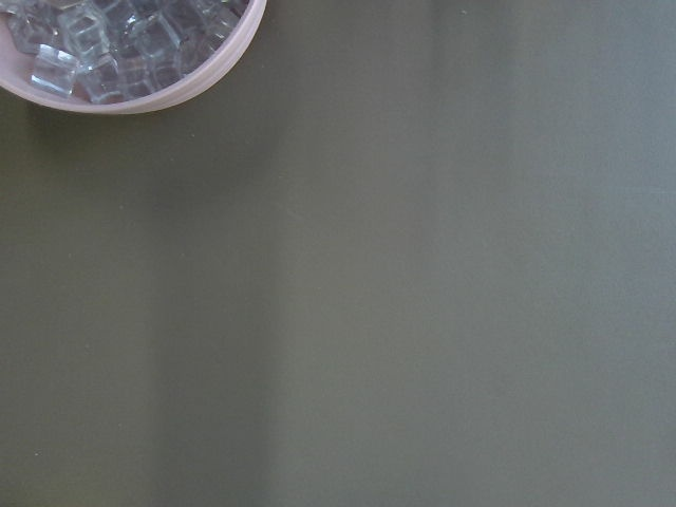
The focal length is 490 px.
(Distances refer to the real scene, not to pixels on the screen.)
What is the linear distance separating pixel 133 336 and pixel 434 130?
0.873ft

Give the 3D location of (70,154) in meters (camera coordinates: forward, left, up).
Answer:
(0.358, 0.198, 0.071)

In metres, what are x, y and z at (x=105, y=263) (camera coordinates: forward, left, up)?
(0.361, 0.173, -0.009)

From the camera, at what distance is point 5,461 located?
37.0 centimetres

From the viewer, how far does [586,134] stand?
1.122 feet

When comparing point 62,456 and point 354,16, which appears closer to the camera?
point 354,16

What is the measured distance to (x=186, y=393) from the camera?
0.362 metres

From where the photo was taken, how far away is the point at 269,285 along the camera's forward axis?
35.6cm

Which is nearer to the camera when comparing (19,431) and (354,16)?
(354,16)

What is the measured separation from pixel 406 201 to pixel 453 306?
3.28 inches

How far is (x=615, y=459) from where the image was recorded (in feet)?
1.149

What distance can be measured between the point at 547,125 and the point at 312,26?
0.591ft

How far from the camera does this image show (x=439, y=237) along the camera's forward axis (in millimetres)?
349

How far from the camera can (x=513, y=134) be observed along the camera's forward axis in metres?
0.344

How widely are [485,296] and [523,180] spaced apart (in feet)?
0.284

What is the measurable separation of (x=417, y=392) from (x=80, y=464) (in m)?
0.259

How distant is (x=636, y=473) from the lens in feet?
1.148

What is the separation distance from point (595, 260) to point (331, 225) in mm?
189

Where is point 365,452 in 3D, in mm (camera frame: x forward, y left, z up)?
(358, -20, -147)

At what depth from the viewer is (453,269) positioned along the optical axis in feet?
1.148
